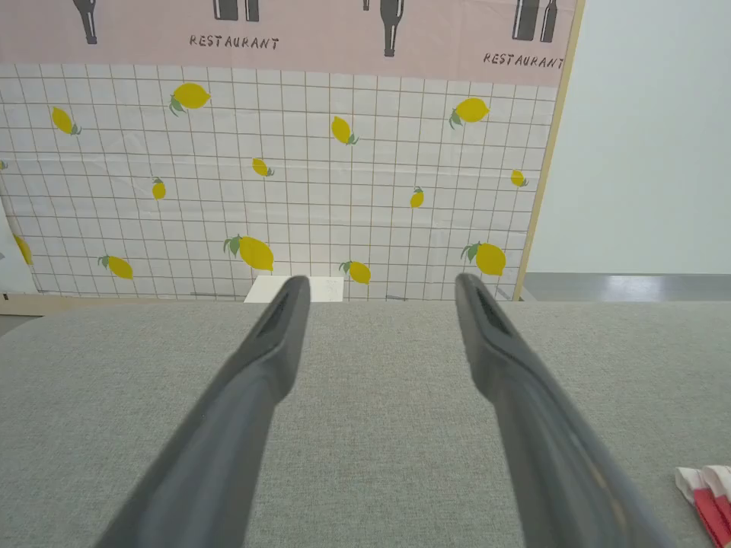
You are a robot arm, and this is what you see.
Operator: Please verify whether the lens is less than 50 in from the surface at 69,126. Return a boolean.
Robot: true
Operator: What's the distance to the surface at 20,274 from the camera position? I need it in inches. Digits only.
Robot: 36.1
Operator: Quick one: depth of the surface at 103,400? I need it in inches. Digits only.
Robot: 11.4
